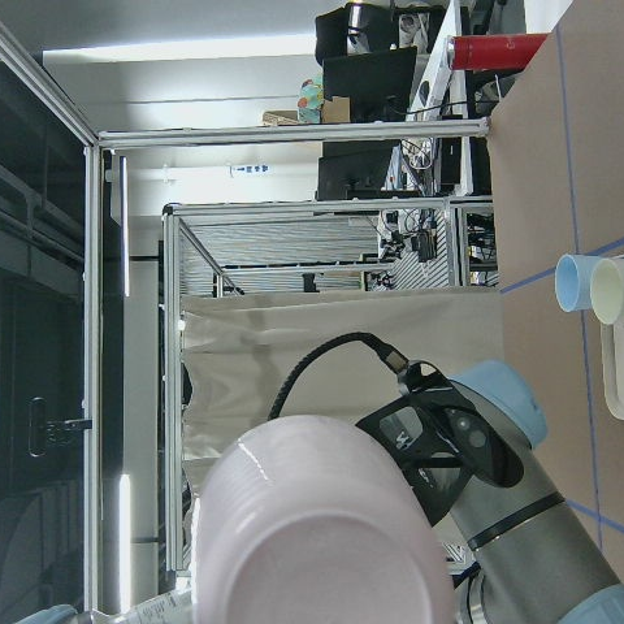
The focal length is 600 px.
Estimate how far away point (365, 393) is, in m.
1.888
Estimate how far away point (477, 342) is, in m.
1.884
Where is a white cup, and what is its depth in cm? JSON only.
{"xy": [312, 532], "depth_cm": 20.2}
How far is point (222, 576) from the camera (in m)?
0.197
